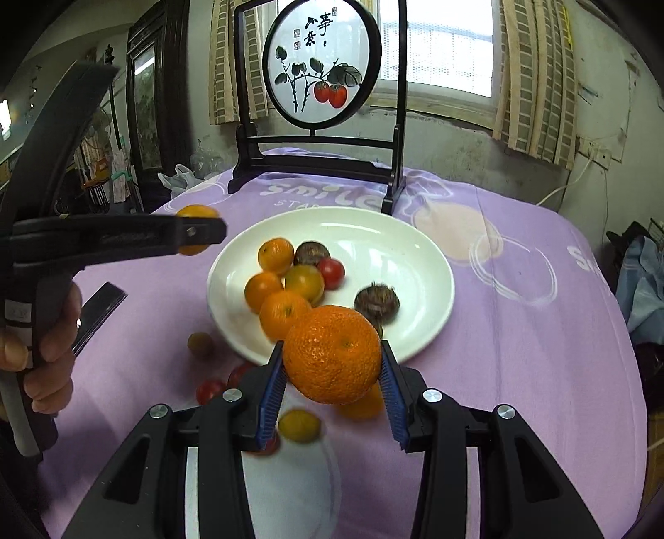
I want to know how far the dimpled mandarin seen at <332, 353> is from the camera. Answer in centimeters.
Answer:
About 9.7 centimeters
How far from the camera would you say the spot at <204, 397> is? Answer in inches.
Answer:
About 6.4 inches
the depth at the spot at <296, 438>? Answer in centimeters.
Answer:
About 15.0 centimeters
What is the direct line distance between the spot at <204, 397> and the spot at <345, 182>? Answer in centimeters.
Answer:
About 46.4 centimeters
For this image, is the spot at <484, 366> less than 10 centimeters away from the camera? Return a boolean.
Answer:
False
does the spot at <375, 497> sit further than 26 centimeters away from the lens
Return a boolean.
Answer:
False
